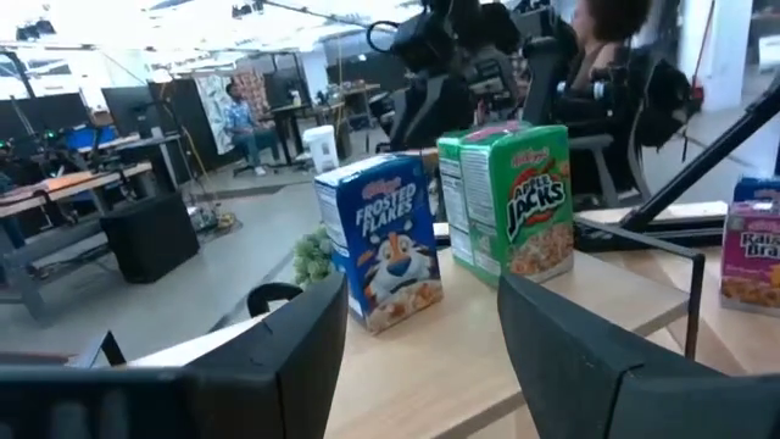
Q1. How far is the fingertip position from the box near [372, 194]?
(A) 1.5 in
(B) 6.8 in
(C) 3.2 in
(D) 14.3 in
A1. B

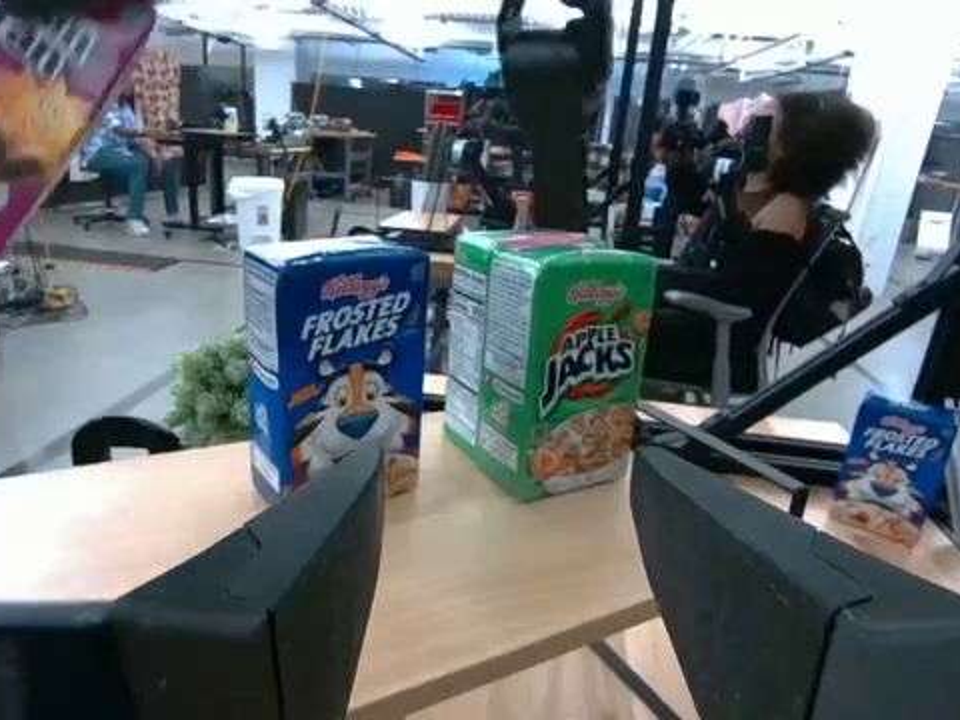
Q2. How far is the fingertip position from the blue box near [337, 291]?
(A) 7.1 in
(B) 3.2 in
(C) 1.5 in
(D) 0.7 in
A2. A

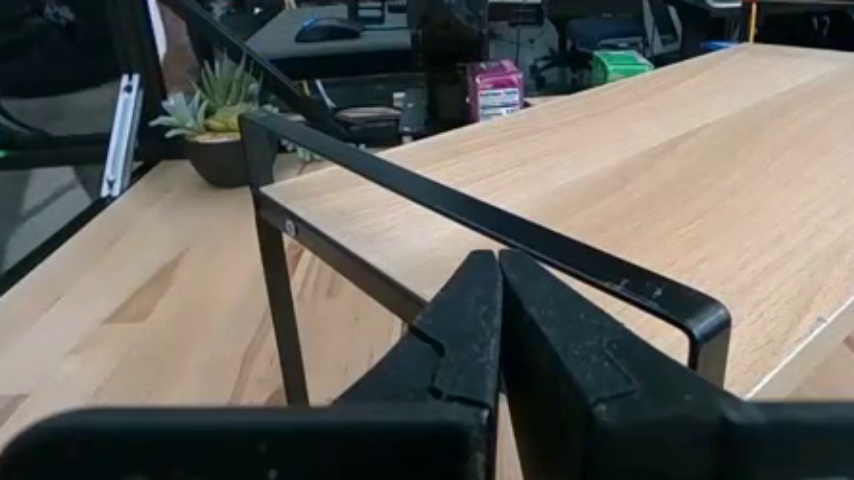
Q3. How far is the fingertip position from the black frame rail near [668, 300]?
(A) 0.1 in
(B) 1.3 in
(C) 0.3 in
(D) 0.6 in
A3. B

